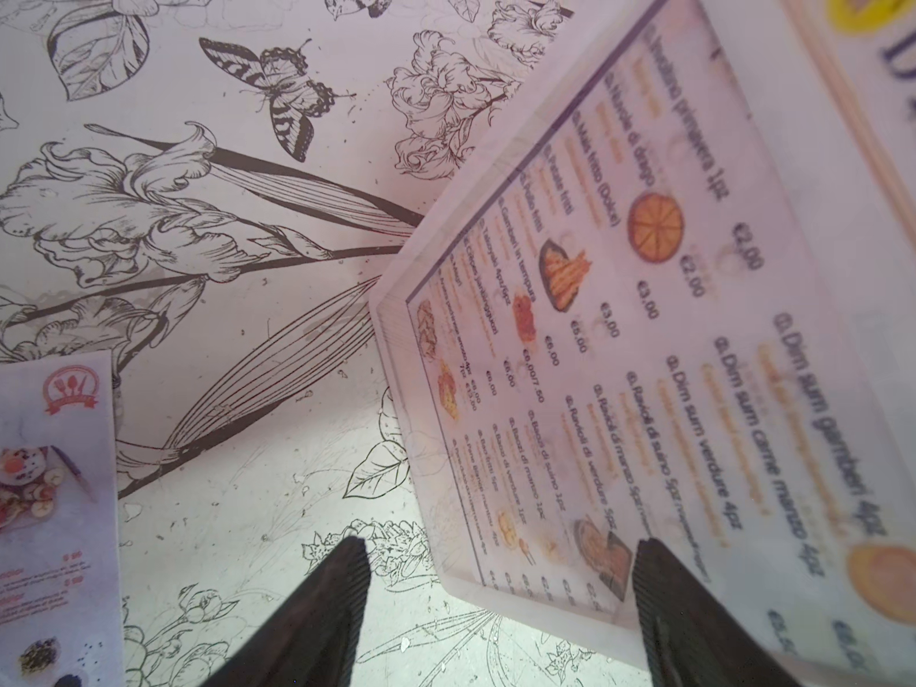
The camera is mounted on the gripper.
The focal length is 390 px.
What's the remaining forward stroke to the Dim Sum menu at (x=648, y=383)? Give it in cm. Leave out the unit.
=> 2.1
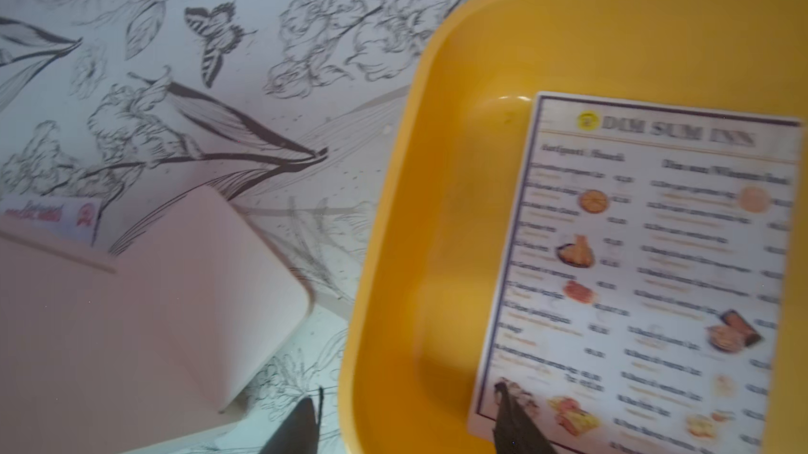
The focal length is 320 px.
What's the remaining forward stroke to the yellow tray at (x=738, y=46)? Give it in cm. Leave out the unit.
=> 12.0
